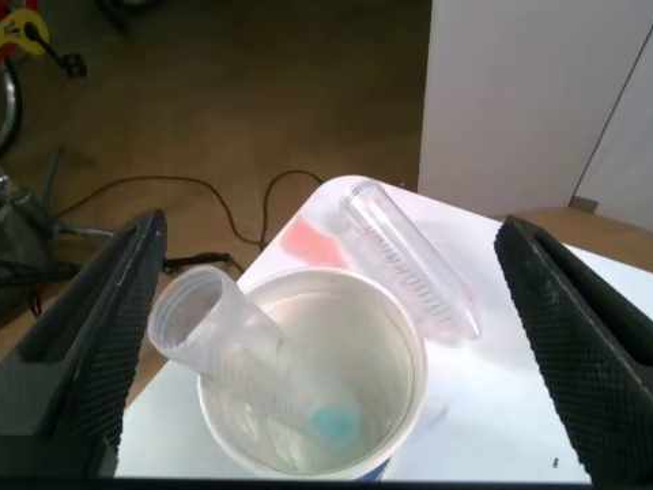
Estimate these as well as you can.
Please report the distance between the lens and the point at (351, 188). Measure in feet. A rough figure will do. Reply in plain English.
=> The point at (351, 188) lies at roughly 1 foot from the camera.
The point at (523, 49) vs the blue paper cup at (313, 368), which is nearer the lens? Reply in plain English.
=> Of the blue paper cup at (313, 368) and the point at (523, 49), the one nearer the lens is the blue paper cup at (313, 368).
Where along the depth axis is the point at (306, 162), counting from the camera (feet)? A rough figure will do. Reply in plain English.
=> From where the picture was taken, the point at (306, 162) is about 5 feet away.
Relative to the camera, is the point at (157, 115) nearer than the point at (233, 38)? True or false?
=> true
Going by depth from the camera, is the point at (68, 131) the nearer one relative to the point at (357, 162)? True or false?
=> false
